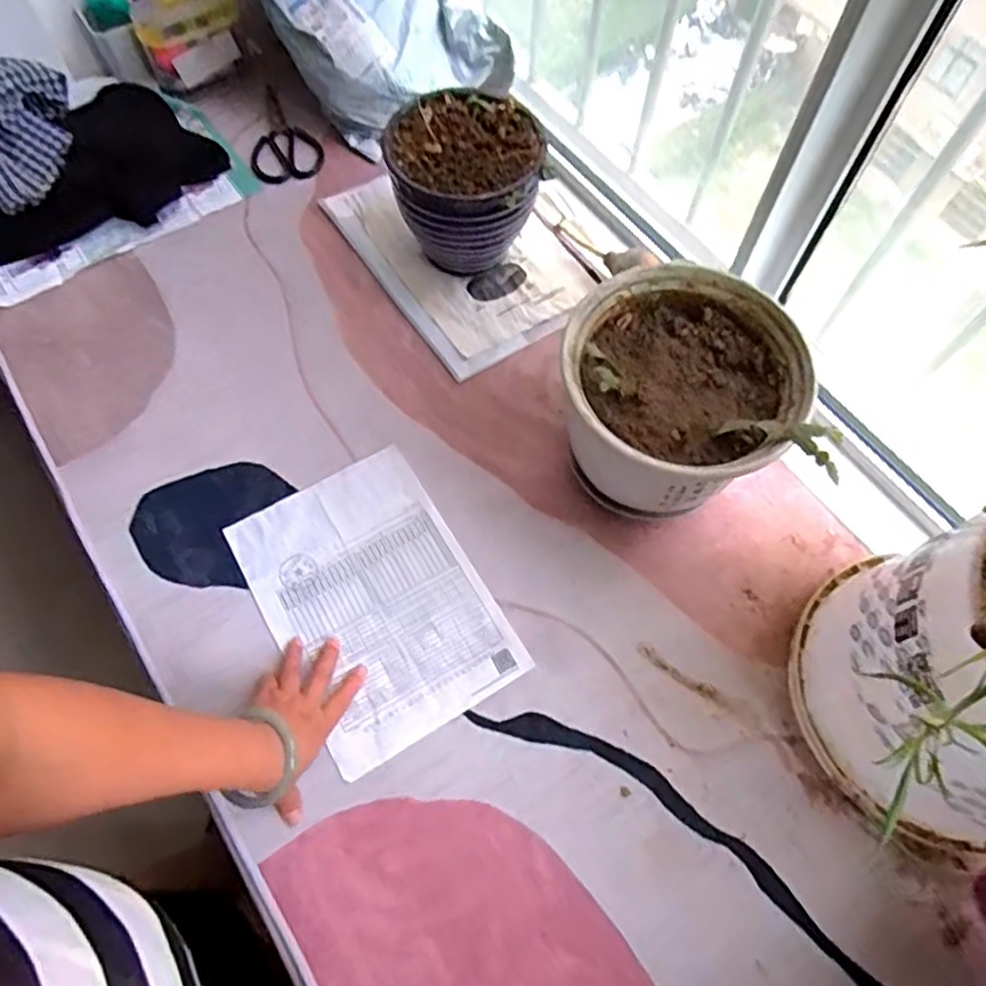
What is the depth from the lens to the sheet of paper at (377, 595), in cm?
71.0
